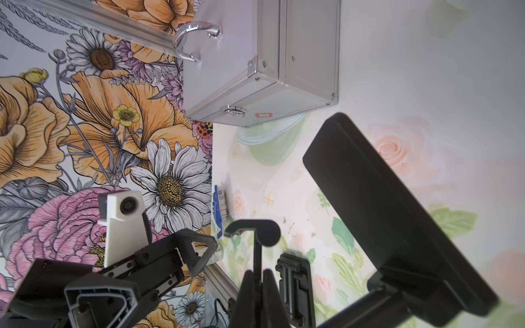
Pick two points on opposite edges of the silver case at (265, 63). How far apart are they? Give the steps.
True size ≈ 27.3 cm
Edges: (184, 63), (338, 63)
Size in the image = 338 - 184 = 154 px
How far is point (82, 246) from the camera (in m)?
0.509
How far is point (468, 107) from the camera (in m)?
0.186
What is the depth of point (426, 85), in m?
0.209
